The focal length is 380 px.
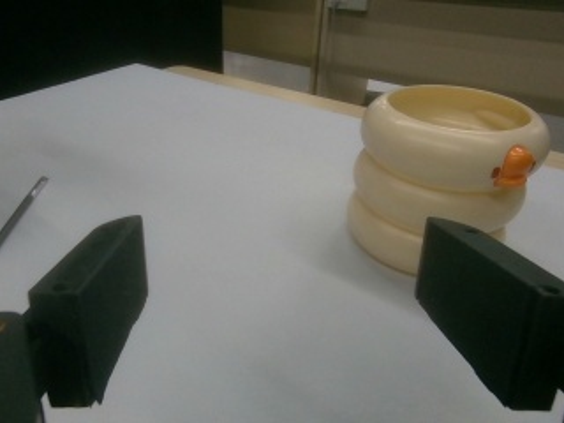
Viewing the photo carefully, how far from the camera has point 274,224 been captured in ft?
0.989

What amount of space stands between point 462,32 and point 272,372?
123.9 cm

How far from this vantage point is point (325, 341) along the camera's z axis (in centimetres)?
21.8

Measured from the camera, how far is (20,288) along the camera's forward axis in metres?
0.237

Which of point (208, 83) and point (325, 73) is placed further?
point (325, 73)

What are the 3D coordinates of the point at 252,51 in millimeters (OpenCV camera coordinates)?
(-121, -649, 1549)

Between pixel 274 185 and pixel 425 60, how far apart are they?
1068mm

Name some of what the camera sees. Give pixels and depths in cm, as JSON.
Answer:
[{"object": "cream ringed pot", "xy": [445, 173], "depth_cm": 21.2}]

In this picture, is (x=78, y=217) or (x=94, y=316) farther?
(x=78, y=217)

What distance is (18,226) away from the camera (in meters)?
0.286

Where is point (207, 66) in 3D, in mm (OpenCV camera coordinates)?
(-217, -419, 1087)

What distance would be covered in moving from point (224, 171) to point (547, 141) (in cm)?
24.5

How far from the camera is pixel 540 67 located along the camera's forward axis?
120.5cm

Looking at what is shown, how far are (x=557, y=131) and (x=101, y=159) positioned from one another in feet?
7.156

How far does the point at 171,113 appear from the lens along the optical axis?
47.4cm

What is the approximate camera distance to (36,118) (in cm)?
45.3

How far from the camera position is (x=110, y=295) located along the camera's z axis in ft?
0.235

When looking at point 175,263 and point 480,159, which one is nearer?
point 480,159
